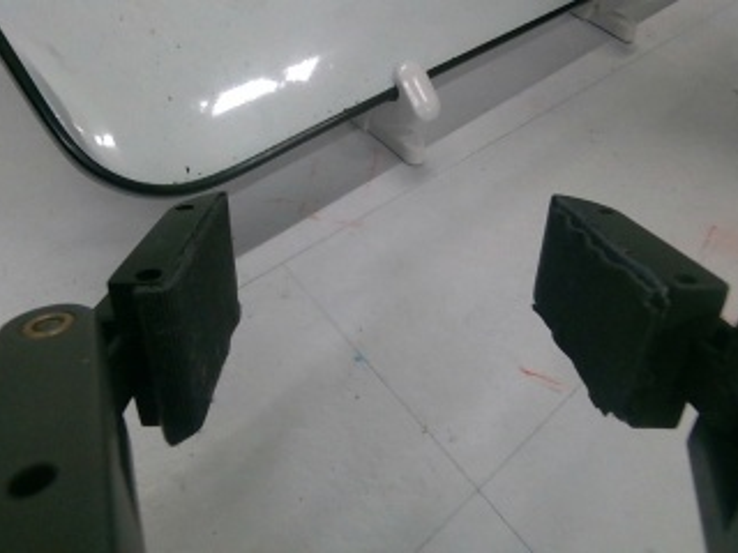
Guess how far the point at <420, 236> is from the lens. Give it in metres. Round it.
0.19 m
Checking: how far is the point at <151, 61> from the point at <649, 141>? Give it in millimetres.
215 mm
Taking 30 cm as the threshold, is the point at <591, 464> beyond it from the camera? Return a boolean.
false
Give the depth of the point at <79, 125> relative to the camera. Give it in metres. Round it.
0.13 m
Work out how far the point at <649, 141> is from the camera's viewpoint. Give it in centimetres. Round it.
24 cm
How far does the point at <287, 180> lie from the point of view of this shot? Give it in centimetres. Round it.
19 cm
